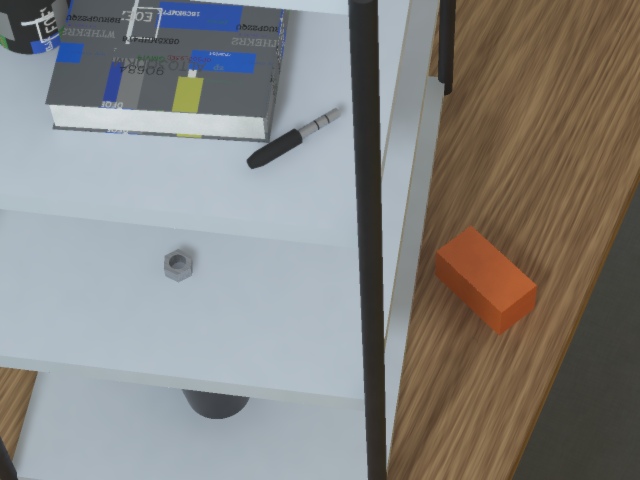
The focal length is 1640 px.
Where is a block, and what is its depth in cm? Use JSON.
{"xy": [485, 280], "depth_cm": 138.2}
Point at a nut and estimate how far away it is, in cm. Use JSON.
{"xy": [177, 258], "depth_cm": 118.1}
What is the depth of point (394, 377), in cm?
135.9
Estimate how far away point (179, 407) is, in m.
1.35
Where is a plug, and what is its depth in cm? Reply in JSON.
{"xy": [290, 140], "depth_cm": 97.3}
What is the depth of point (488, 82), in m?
1.55
